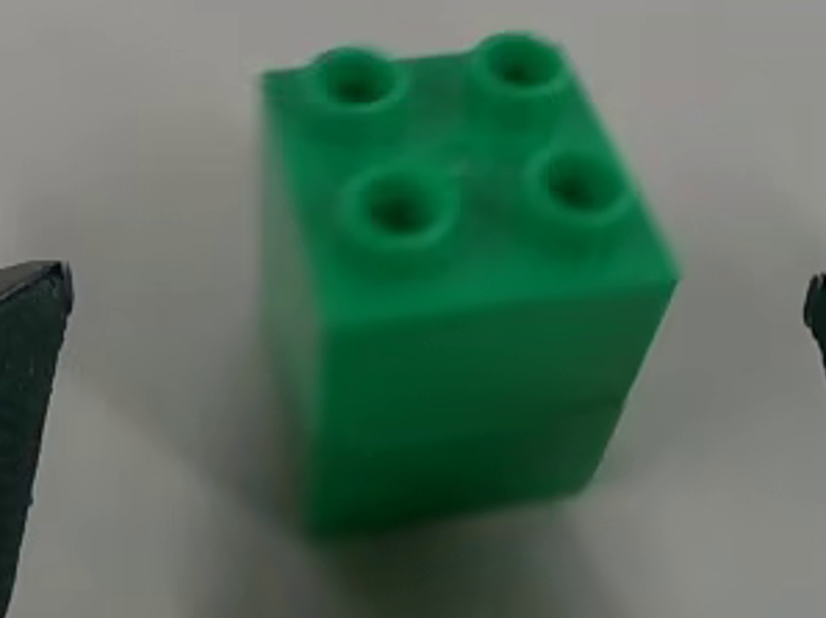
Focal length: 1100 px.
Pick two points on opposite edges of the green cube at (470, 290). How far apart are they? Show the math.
Actual span ≈ 4.9 cm
Edges: (429, 57), (509, 504)
Span in the image = √((509 − 429)² + (504 − 57)²) = 454 px
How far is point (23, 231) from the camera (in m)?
0.14
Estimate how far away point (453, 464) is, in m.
0.11
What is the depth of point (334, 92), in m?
0.11
